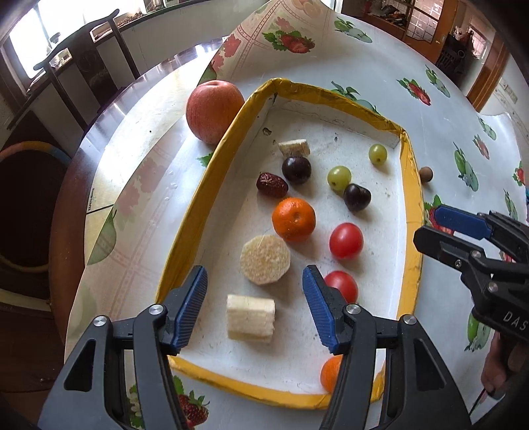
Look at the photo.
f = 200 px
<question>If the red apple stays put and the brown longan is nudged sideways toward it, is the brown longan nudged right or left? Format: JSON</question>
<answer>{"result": "left"}</answer>
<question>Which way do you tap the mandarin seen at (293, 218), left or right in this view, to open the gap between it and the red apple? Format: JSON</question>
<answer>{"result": "right"}</answer>
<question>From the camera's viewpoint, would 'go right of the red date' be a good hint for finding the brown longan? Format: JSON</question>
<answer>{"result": "yes"}</answer>
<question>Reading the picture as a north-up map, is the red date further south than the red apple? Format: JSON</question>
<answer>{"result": "yes"}</answer>
